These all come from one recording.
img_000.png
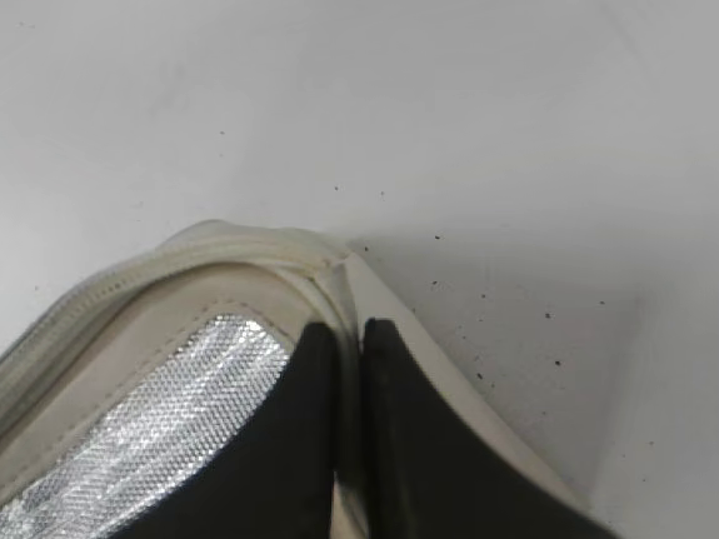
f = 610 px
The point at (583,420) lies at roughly 247 mm from the camera.
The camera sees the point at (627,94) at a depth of 244 mm.
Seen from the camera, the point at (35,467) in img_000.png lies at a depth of 211 mm.
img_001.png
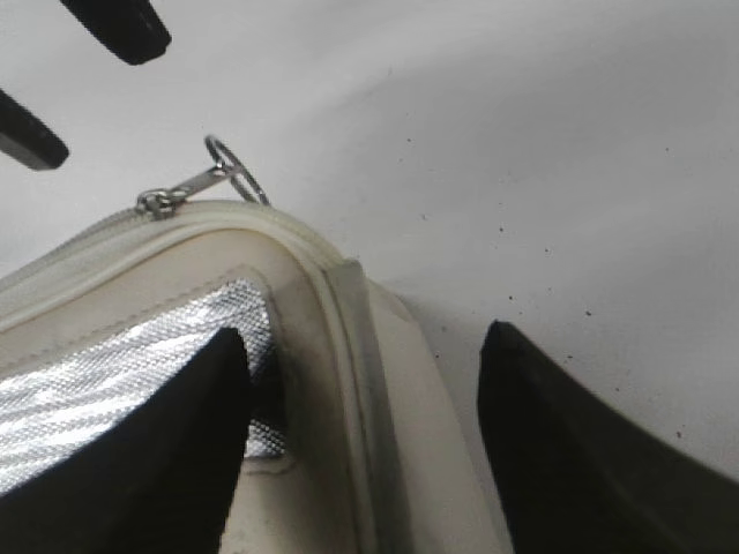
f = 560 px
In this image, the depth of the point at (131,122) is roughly 289 mm.
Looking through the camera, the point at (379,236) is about 251 mm away.
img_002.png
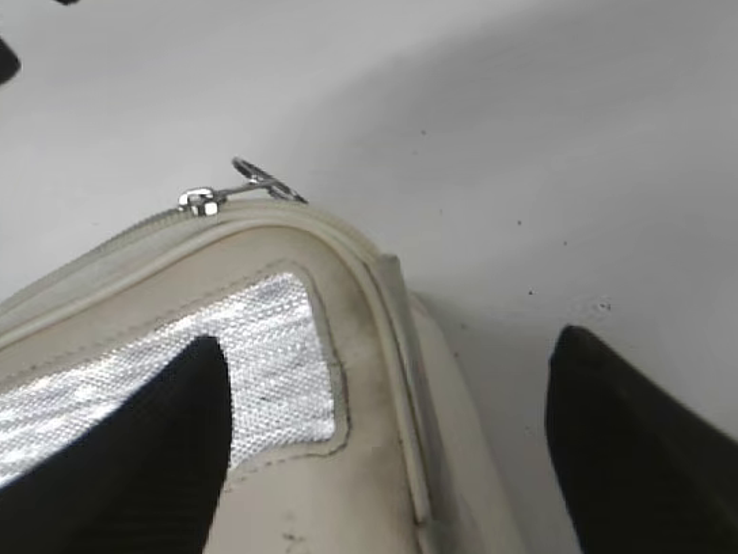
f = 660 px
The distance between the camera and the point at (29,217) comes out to 325 mm.
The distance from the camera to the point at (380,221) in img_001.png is 251 mm.
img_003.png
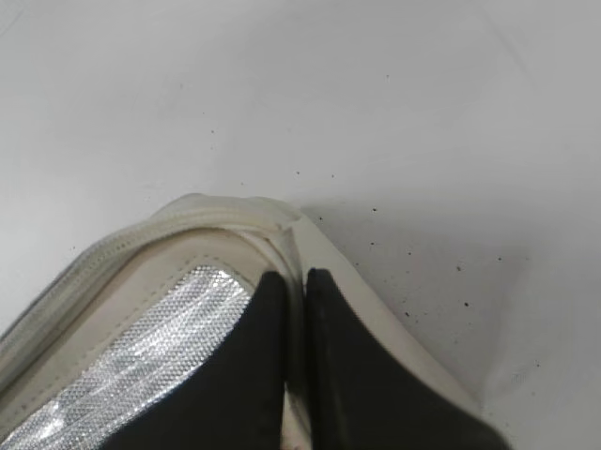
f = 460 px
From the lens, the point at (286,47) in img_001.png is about 275 mm away.
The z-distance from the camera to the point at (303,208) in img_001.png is 261 mm.
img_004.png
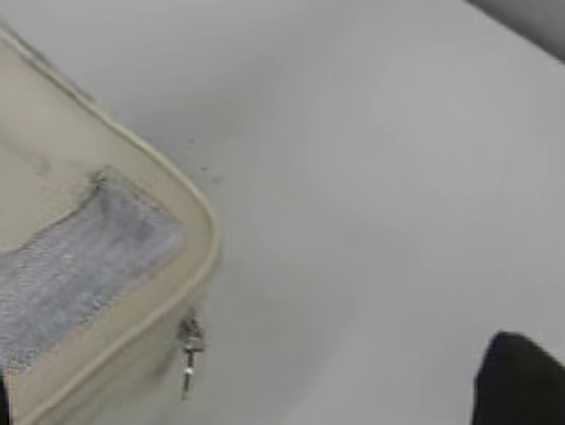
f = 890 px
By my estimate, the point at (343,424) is 422 mm from the camera.
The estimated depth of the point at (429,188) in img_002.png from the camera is 281 mm.
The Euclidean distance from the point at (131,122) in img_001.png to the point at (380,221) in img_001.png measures 141 mm.
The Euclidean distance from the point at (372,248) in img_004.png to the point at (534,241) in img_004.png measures 85 mm.
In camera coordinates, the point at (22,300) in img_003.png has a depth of 306 mm.
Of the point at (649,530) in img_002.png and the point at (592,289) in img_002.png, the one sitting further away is the point at (592,289) in img_002.png.
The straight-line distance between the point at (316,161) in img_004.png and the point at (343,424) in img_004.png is 138 mm.
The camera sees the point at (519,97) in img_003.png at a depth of 246 mm.
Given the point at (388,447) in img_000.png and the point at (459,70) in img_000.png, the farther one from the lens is the point at (459,70) in img_000.png.
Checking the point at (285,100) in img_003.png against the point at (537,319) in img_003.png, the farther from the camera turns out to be the point at (285,100) in img_003.png.
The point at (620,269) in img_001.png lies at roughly 225 mm from the camera.
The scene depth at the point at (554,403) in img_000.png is 249 mm.
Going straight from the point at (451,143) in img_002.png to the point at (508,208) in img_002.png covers 38 mm.
